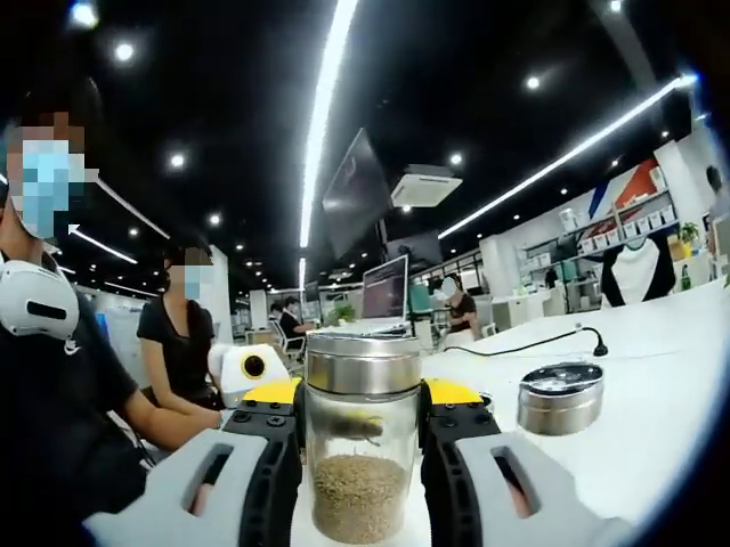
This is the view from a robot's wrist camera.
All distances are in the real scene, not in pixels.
Measured point to point, the point at x=319, y=143 and the point at x=453, y=137 are 1.75 m apart.
Seen from the camera, the point at x=453, y=137 lies at a depth of 2.60 m.
Measured from the camera, the point at x=319, y=143 is 2.07 m away.
Between the point at x=356, y=109 and the point at x=549, y=282, the nearer to the camera turns out to be the point at x=356, y=109.
Of the point at x=514, y=418 and the point at x=280, y=100, the more remote from the camera is the point at x=280, y=100.
The camera sees the point at x=428, y=179 at a depth of 2.95 m.
